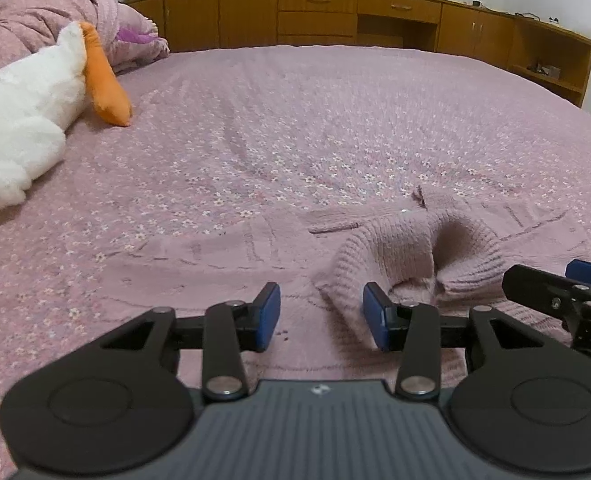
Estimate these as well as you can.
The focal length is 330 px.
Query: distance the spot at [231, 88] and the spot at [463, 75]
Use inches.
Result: Roughly 29.6 inches.
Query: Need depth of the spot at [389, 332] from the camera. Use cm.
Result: It's roughly 9.8 centimeters from the lens.
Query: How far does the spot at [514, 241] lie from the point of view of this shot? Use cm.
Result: It's 27.2 centimeters away.
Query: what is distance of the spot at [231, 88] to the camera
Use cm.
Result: 68.7 centimeters or so.
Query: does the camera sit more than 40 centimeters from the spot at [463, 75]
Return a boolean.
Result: True
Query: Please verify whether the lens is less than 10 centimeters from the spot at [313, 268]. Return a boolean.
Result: False
